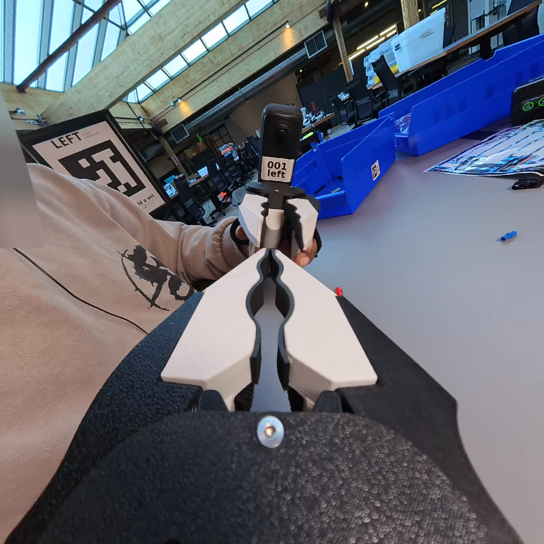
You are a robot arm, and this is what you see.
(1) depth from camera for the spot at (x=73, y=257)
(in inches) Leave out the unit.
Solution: 10.0
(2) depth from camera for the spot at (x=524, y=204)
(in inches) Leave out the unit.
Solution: 10.0
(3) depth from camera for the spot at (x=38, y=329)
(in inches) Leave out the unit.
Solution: 7.5
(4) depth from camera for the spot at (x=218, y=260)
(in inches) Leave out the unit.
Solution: 14.9
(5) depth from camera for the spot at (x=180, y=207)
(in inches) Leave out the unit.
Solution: 144.5
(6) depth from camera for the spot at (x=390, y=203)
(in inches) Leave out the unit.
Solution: 15.8
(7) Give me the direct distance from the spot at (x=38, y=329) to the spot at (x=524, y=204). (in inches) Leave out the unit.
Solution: 19.5
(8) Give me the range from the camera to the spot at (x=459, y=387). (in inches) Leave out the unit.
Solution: 5.9
